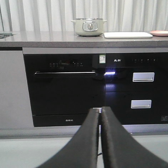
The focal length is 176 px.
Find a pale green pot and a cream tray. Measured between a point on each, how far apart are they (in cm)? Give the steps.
Pale green pot: pixel (89, 27), depth ≈ 138.6 cm
Cream tray: pixel (127, 34), depth ≈ 151.1 cm
Difference in the image plane ≈ 32.7 cm
Depth difference = 151.1 − 138.6 = 12.5 cm
Distance = √(difference in the image plane² + depth difference²) = √(32.7² + 12.5²) = 35.0 cm
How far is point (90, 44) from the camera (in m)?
1.249
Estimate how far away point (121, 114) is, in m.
1.478
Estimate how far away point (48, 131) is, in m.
1.510
